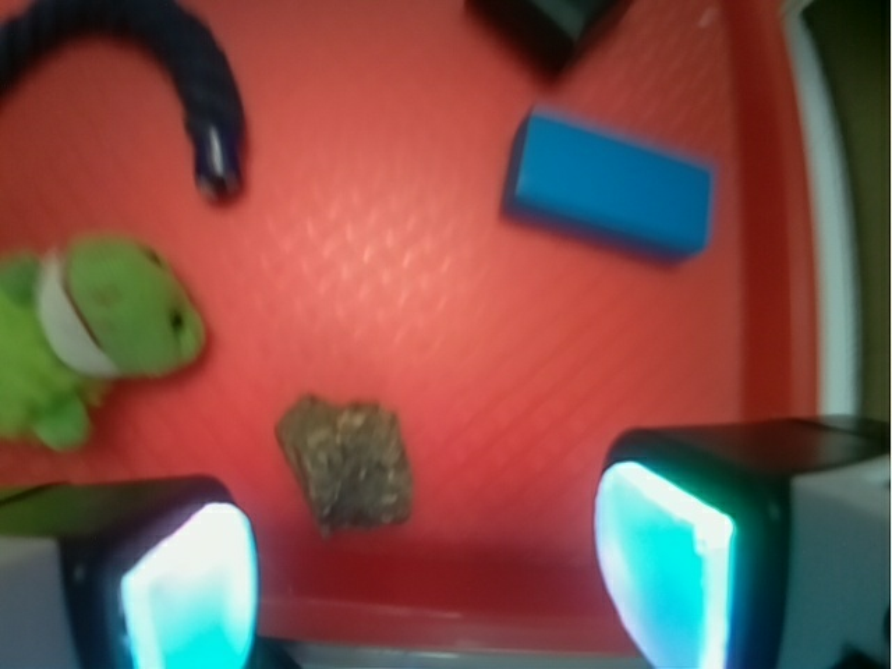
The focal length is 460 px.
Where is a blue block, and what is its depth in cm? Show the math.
Position in the image: (583, 180)
Edges: (599, 237), (625, 140)
Size in pixels = √((625 − 599)² + (237 − 140)²) = 100 px
Real size ≈ 2.8 cm
Distance from the camera = focal length × real size ÷ size in pixels = 460 × 2.8 ÷ 100 = 12.9 cm
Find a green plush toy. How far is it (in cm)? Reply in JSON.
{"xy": [98, 312], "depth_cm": 9.2}
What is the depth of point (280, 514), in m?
0.121
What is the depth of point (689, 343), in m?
0.137
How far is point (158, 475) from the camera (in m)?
0.118
